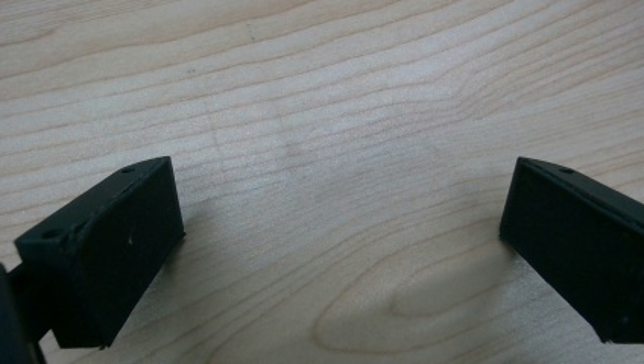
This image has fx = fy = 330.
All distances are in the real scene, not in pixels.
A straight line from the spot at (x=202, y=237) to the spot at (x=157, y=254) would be 21 mm long.
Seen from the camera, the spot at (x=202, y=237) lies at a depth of 95 mm.
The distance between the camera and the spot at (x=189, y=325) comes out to 87 mm.
